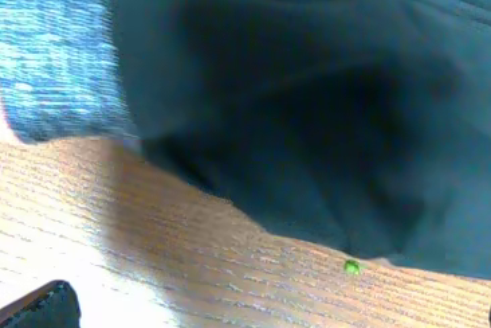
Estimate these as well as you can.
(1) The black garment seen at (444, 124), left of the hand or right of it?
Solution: right
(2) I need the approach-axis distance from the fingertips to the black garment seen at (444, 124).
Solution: 12.5 cm
